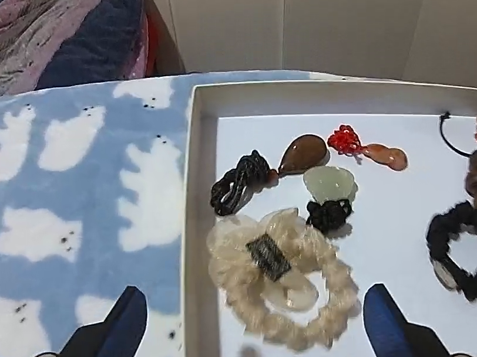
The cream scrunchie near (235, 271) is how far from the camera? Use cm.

The depth is 19 cm.

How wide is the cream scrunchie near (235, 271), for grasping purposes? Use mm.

65 mm, roughly.

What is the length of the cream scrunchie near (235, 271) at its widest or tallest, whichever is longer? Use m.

Looks like 0.10 m.

